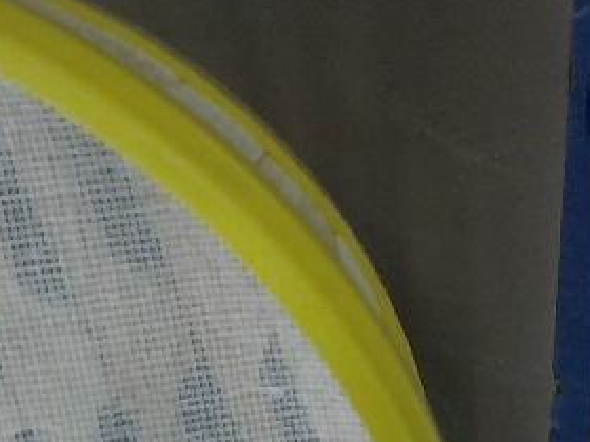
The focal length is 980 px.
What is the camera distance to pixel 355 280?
0.437ft

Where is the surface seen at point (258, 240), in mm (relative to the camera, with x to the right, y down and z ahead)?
(-4, 3, 122)

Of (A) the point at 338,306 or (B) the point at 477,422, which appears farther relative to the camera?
(B) the point at 477,422

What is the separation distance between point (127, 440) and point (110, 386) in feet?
0.04

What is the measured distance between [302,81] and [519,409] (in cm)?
9.3

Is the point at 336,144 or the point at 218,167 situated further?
the point at 336,144

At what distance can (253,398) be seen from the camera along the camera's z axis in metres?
0.17

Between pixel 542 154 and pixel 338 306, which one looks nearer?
pixel 338 306

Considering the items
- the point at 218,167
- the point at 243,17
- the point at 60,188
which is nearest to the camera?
the point at 218,167

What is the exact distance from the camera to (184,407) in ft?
0.56

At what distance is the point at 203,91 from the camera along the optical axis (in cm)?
14.3

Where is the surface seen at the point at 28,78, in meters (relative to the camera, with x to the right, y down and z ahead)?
(-0.031, -0.016, 0.119)

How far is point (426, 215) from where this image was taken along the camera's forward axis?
22.3 centimetres

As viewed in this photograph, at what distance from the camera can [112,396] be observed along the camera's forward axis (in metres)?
0.17

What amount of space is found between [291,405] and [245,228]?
0.05m

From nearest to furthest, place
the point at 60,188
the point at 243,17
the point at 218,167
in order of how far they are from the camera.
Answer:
the point at 218,167 → the point at 60,188 → the point at 243,17

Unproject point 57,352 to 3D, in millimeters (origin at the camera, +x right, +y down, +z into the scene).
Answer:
(-40, 22, 169)

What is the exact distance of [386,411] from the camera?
0.417 ft

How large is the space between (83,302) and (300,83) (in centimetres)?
7.8

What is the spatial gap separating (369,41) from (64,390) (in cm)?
10.0

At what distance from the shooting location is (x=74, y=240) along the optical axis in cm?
16.4

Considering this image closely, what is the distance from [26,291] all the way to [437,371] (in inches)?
4.04

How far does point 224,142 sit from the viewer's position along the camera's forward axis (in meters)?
0.13
